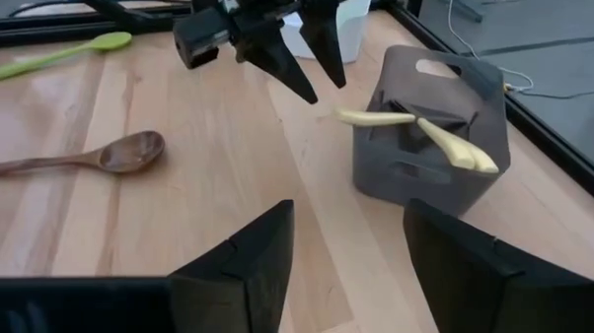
Q: If a plan requires the wooden spoon seen at (130, 154) to be left of the gripper in the camera view, is that requirement met?
A: yes
Q: For a grab at the centre of this view, which way would the grab be too far relative to the grey bin seen at (405, 171), left or right?
A: left
Q: Suppose the wooden spoon seen at (130, 154) gets flicked horizontally so it leaves the picture as soon as possible. Does it go right or left?
A: left
